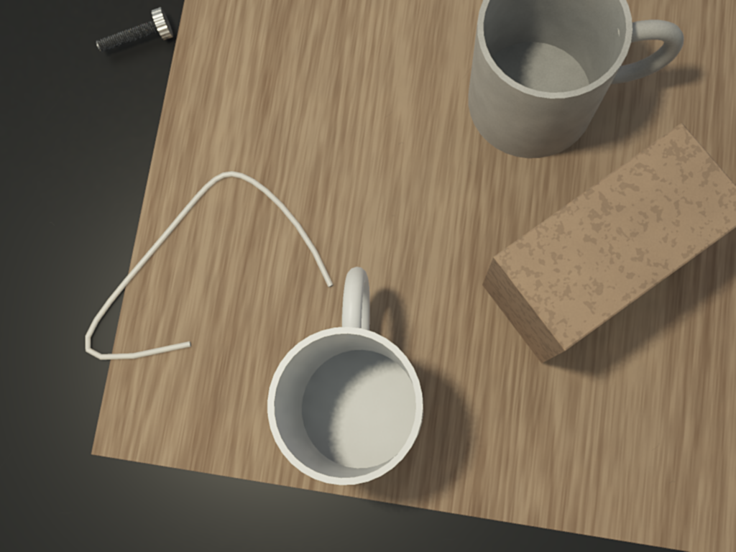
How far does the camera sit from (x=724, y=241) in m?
0.46

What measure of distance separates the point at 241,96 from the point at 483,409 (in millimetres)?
245

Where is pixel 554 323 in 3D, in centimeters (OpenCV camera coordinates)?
(9.0, 2.3, 38.0)

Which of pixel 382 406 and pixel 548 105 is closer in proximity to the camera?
pixel 548 105

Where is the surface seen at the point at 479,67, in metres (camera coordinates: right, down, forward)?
(0.059, -0.110, 0.418)

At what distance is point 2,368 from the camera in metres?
0.48

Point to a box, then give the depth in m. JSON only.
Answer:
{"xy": [612, 243], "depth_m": 0.385}

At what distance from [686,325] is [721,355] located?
0.03m

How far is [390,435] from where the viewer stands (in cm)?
45.1

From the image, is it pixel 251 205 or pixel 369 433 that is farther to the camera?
pixel 251 205

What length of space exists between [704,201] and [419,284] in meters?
0.16

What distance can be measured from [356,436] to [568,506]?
124 mm

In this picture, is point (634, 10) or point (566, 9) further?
point (634, 10)

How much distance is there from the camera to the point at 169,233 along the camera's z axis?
0.48 meters

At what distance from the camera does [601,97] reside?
423 millimetres

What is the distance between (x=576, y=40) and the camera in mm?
467

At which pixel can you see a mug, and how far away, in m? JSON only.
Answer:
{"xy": [346, 398], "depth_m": 0.457}

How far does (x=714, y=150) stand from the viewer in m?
0.47

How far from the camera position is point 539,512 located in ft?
1.45
